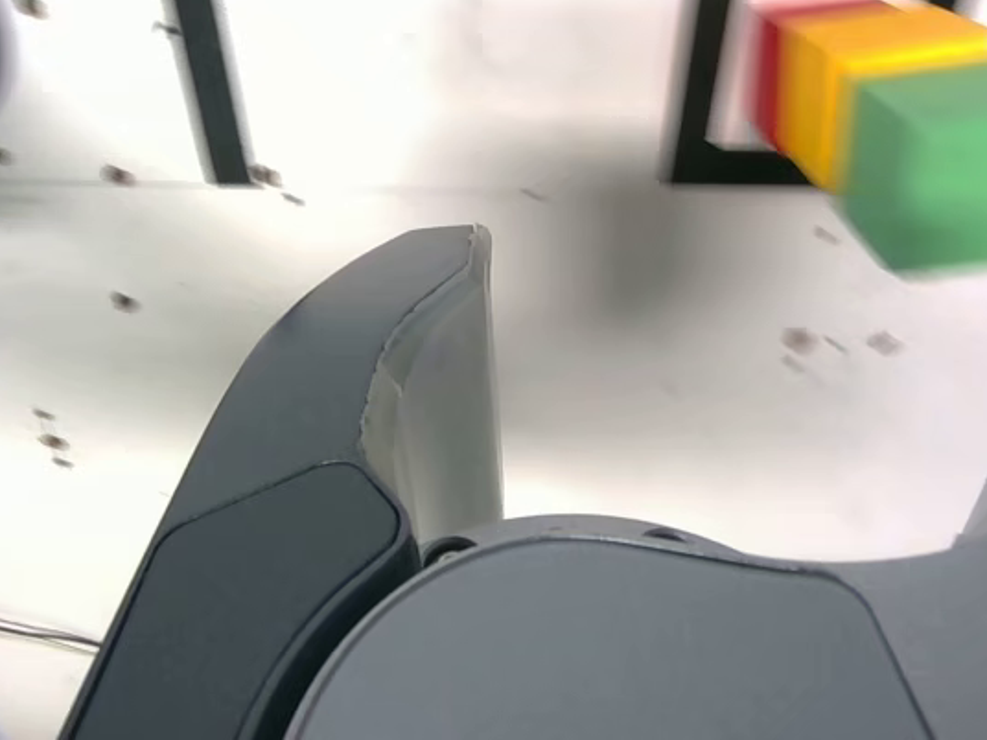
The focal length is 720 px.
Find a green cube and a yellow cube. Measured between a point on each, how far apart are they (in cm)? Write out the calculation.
Green cube: at (958, 164), depth ≈ 16.0 cm
Yellow cube: at (840, 50), depth ≈ 19.4 cm
Gap across the image ≈ 3.9 cm
Depth gap = 19.4 − 16.0 = 3.4 cm
Distance = √(gap across the image² + depth gap²) = √(3.9² + 3.4²) = 5.2 cm
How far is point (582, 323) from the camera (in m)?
0.336
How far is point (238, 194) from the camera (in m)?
0.307
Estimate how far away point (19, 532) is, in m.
0.450
